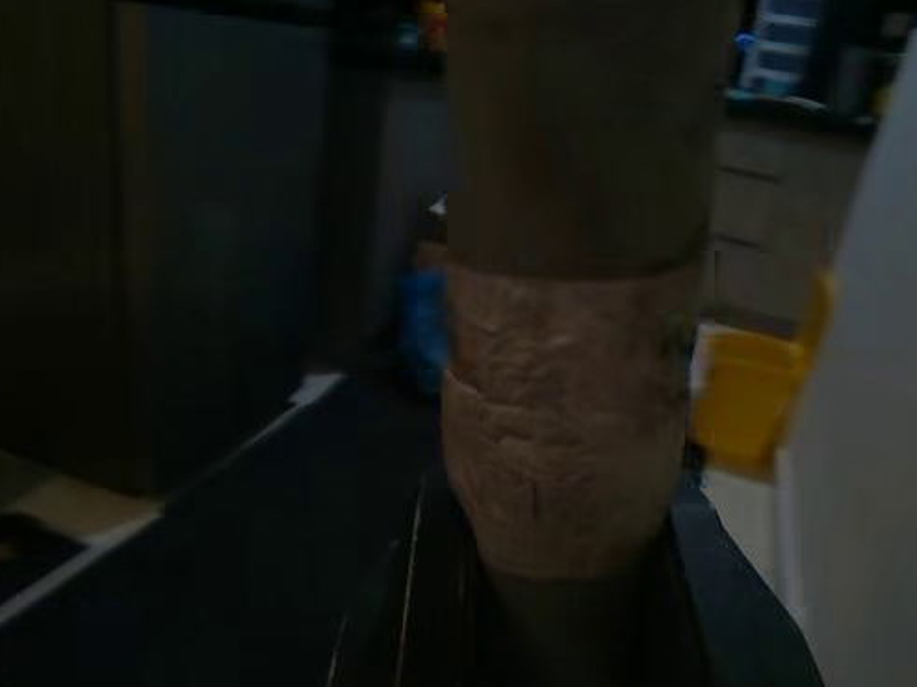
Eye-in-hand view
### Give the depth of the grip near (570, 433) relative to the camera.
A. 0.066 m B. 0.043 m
A

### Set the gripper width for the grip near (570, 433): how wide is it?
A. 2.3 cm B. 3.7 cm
A

